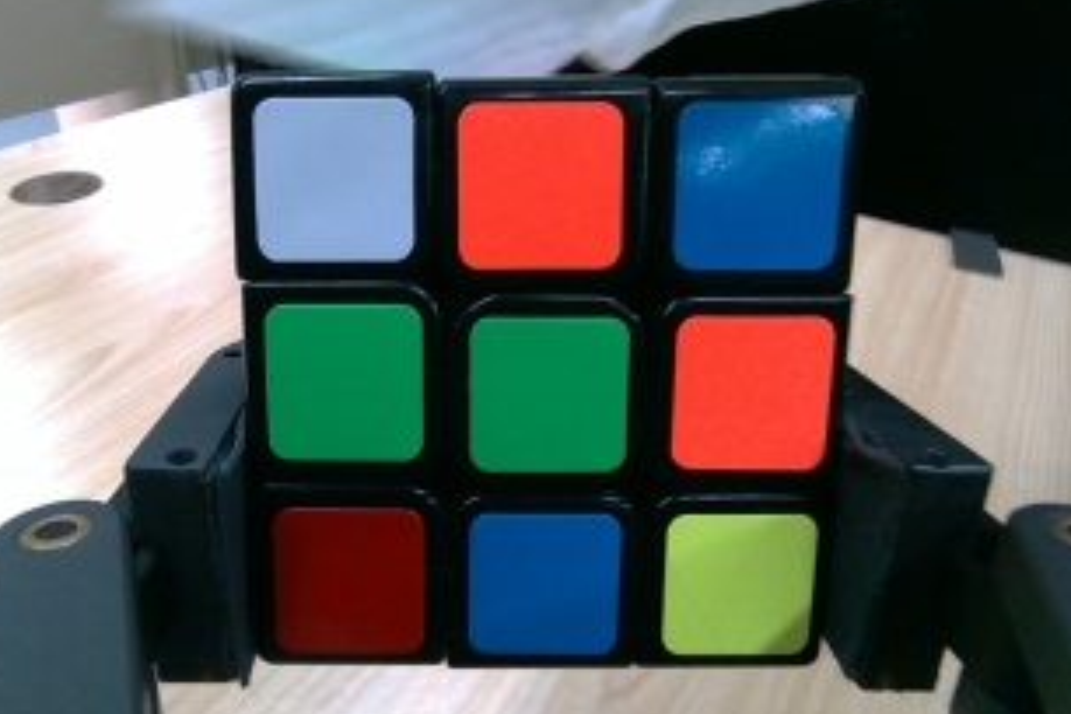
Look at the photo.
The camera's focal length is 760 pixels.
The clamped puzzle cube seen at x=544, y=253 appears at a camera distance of 7 cm.
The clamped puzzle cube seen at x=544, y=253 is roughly 6 cm across.
